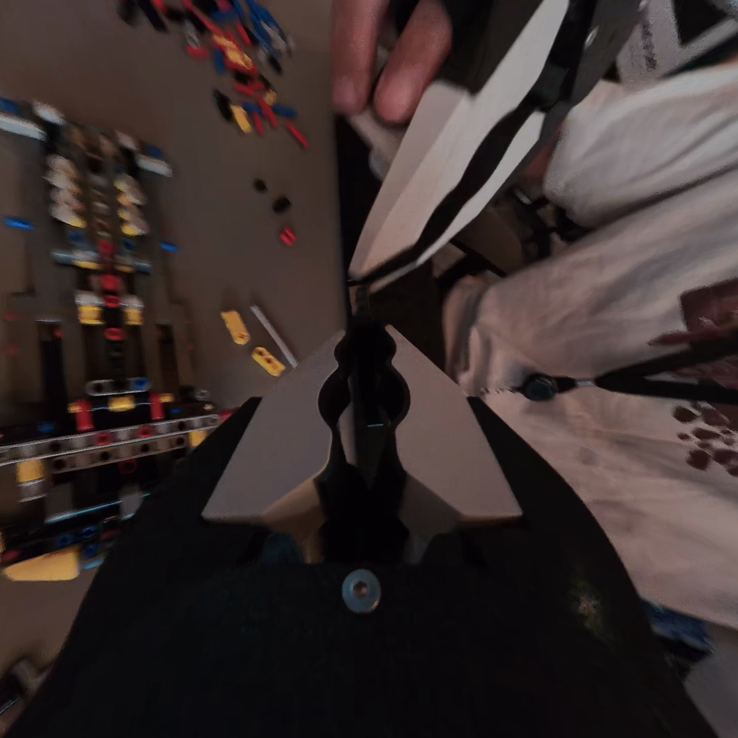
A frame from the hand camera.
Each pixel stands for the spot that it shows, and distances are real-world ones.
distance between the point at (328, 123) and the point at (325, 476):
14 in
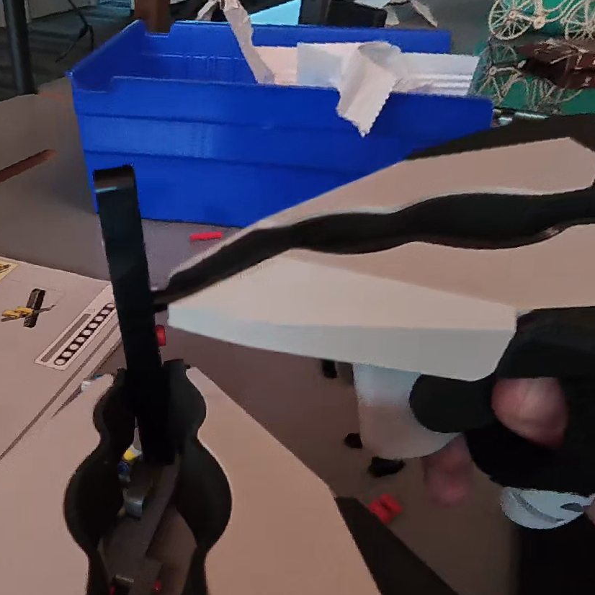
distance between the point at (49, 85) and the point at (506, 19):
30 in
